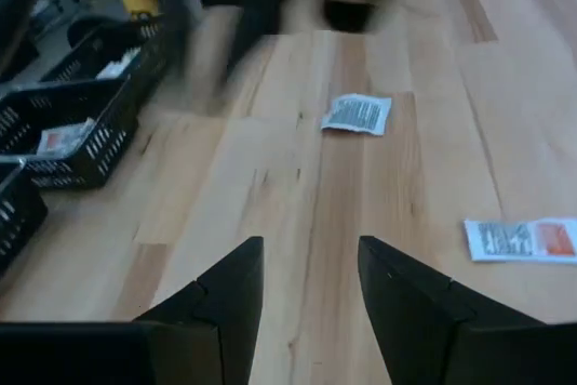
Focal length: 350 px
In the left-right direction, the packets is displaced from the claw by 5.8 cm right.
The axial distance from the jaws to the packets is 22.1 cm.
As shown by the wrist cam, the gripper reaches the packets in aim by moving up.
